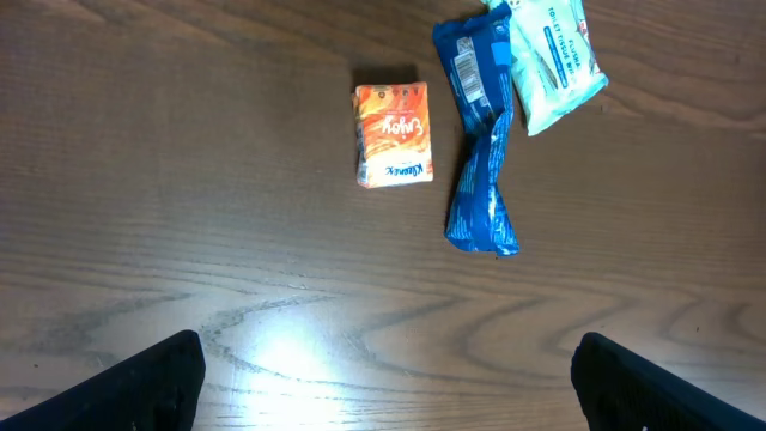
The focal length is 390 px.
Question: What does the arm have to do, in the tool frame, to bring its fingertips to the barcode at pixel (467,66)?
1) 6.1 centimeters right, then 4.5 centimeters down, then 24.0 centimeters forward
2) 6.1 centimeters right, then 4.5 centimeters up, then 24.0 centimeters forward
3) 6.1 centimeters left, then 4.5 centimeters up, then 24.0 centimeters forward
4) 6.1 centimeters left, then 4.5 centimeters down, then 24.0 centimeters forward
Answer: 2) 6.1 centimeters right, then 4.5 centimeters up, then 24.0 centimeters forward

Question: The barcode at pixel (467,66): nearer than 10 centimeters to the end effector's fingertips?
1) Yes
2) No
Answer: 2) No

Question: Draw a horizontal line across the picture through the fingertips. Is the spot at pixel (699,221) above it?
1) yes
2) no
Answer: 1) yes

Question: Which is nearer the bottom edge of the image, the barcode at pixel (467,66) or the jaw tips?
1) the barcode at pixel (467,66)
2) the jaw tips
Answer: 2) the jaw tips

